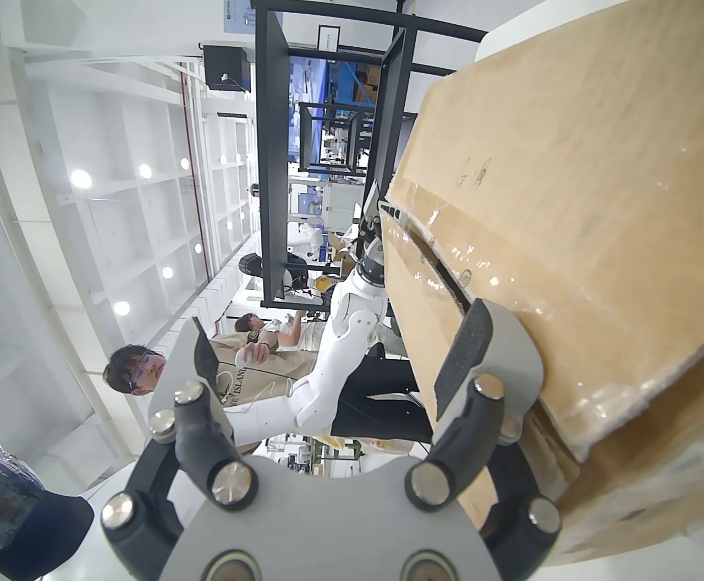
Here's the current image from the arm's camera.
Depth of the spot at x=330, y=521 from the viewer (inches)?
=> approximately 2.2 inches
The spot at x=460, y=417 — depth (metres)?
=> approximately 0.065 metres
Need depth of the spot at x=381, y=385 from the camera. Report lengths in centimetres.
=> approximately 99.6 centimetres
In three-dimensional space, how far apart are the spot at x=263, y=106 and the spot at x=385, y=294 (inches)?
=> approximately 22.7 inches
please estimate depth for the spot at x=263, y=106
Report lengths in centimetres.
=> approximately 64.9 centimetres
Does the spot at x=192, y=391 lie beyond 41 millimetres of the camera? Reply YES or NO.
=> YES
